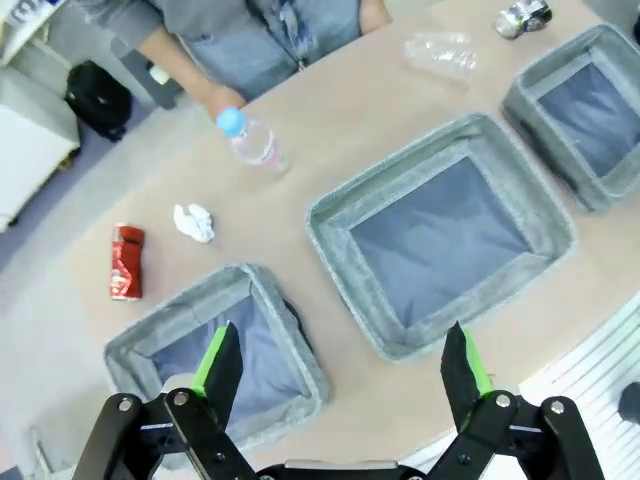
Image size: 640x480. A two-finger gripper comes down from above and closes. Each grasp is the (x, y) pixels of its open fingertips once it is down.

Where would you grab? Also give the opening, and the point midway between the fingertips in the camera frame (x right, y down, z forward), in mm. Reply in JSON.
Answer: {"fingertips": [[220, 145], [256, 112]], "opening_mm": 59, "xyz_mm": [-103, -140, 416]}

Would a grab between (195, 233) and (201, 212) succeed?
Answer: No

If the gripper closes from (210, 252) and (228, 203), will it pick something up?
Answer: No

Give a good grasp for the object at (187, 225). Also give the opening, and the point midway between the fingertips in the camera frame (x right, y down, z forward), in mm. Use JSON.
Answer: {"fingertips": [[189, 241], [206, 202]], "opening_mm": 67, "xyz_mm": [-198, -36, 546]}

